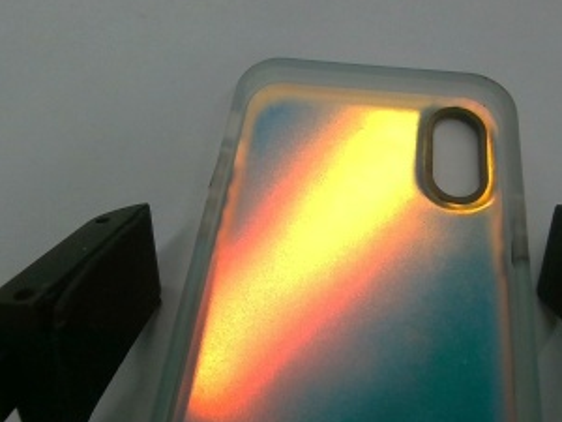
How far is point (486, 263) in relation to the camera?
3.79 inches

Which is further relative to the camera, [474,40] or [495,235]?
[474,40]

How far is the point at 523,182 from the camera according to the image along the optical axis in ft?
0.344

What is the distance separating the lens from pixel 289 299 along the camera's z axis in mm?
97

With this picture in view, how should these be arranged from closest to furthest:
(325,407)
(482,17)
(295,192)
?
1. (325,407)
2. (295,192)
3. (482,17)

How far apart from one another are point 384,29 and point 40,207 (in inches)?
4.54

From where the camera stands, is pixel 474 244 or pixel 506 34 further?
pixel 506 34

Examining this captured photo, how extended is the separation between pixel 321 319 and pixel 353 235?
0.074 feet

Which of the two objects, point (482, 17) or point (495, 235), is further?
point (482, 17)

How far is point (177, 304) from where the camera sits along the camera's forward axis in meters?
0.098

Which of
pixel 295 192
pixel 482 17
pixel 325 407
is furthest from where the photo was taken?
pixel 482 17

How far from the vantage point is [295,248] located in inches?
4.00

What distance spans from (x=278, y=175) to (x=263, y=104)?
0.025 meters

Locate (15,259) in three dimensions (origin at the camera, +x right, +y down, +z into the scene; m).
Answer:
(-0.066, 0.012, 0.105)

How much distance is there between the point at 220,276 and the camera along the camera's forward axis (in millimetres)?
100

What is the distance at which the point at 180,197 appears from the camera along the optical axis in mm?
109

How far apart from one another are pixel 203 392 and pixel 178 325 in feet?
0.052

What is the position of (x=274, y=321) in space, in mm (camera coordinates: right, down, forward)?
(-1, 26, 95)

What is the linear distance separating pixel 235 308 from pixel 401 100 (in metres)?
0.075

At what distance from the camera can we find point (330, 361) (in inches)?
3.55

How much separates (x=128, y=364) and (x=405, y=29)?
12.5 centimetres

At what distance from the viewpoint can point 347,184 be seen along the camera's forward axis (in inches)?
4.23

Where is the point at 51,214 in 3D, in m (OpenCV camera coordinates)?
(-0.060, 0.001, 0.110)
